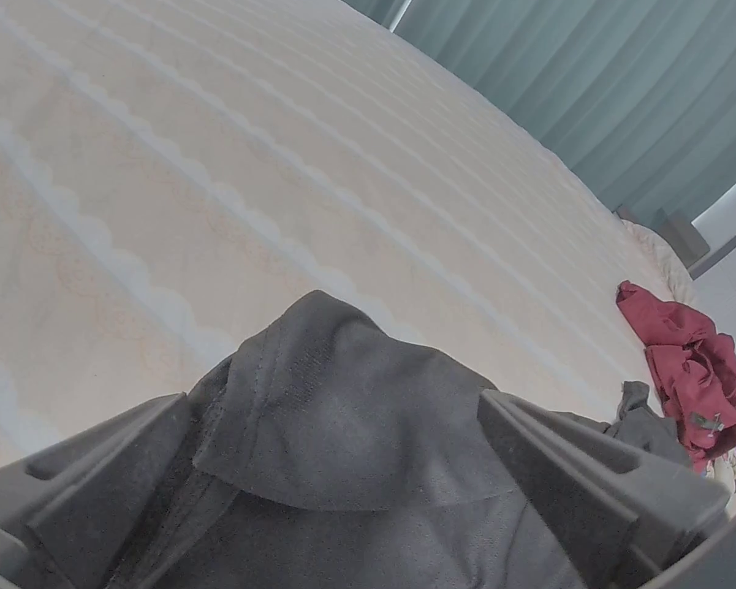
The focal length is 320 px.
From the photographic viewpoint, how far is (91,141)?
0.14m

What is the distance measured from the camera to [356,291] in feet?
0.63

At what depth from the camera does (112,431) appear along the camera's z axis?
0.205 ft

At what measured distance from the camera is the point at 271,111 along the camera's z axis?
247mm

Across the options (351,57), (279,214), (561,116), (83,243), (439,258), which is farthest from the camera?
(561,116)

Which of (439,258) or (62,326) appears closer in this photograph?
(62,326)

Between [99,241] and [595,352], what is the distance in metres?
0.46

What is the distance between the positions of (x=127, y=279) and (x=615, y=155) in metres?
1.76

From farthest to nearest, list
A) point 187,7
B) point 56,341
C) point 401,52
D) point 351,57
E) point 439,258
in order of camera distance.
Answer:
1. point 401,52
2. point 351,57
3. point 187,7
4. point 439,258
5. point 56,341

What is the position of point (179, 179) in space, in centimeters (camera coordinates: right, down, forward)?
(-11.3, -6.7, 16.1)

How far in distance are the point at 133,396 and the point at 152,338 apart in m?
0.03

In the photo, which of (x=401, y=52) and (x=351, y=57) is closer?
(x=351, y=57)

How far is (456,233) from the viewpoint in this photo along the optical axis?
29.3 cm

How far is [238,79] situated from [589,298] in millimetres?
517

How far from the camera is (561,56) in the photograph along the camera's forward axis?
98.2 cm

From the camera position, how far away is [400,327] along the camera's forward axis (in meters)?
0.20

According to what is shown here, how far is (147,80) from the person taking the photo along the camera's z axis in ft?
0.60

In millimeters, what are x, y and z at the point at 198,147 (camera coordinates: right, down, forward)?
(-115, -98, 181)

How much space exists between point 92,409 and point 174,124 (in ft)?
0.62

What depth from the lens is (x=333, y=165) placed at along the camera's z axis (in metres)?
0.25

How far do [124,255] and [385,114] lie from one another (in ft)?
1.17

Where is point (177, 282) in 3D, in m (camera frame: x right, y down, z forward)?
(-0.090, -0.003, 0.135)

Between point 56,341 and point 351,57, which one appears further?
point 351,57
